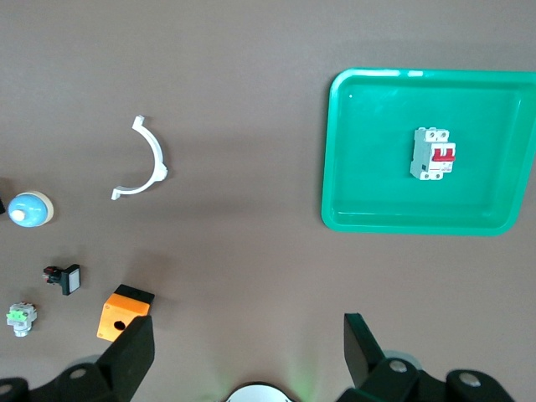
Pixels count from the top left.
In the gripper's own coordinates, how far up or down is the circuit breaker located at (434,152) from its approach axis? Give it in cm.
Up by 9.6cm.
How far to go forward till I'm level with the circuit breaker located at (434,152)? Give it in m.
About 0.320m.
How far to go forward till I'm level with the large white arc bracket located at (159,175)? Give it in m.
About 0.391m.
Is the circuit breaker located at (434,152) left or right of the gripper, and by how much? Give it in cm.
Right by 25.5cm.
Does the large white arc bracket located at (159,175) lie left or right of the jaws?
Left.
